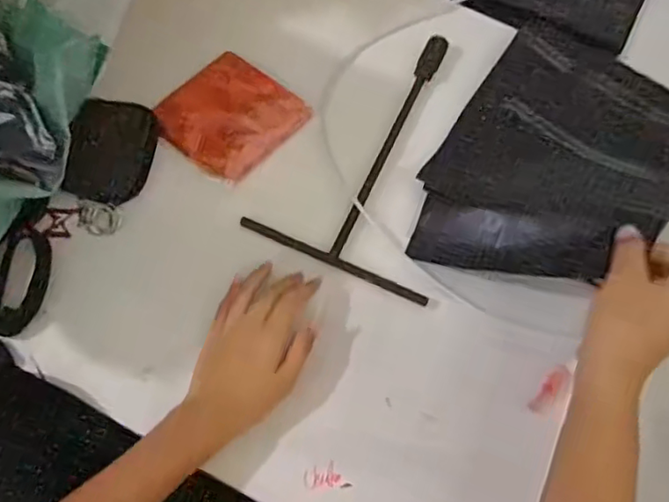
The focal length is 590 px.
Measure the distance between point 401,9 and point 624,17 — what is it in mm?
264

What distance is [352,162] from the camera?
58.2 cm

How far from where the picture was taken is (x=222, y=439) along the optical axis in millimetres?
423

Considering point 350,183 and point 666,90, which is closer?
point 350,183

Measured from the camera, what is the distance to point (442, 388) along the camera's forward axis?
0.50m

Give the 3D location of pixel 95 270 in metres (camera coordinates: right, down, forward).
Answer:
(-0.215, 0.017, 0.504)

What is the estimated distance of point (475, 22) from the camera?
2.232ft

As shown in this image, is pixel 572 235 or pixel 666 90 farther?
pixel 666 90

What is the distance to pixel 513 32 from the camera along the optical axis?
679mm

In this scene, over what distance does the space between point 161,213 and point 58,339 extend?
0.478 ft

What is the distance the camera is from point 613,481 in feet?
1.23

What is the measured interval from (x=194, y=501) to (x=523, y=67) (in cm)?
55.6

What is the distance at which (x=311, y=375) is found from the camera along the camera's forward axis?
19.17 inches

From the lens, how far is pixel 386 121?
61.2 centimetres

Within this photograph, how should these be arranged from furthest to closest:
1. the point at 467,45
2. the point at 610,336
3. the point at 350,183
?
the point at 467,45 → the point at 350,183 → the point at 610,336

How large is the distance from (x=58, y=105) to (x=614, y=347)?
17.83 inches

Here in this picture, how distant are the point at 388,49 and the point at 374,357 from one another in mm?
337

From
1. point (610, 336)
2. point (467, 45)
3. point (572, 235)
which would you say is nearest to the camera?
point (610, 336)

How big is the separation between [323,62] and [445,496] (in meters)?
0.43

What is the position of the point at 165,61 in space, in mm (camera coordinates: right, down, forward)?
(-189, -210, 642)

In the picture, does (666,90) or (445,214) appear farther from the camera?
(666,90)

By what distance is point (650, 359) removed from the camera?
0.41m

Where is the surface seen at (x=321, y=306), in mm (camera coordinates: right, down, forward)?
(-14, 49, 517)
